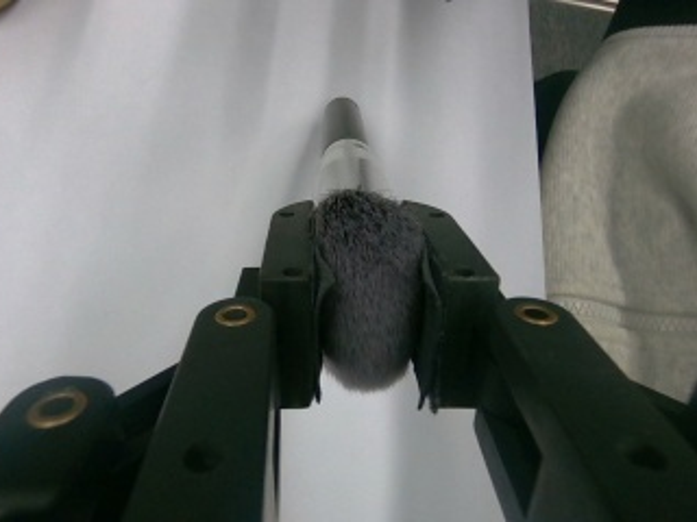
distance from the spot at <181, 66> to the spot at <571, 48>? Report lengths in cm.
Around 100.0 cm
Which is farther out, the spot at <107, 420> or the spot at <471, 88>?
The spot at <471, 88>
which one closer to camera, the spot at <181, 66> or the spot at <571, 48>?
The spot at <181, 66>
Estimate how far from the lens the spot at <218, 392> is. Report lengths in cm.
Around 6.0 cm
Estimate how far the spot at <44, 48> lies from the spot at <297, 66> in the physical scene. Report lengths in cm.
Around 12.0 cm
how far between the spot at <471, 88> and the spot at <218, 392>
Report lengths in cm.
Around 22.5 cm
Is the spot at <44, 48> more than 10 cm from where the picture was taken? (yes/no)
Yes
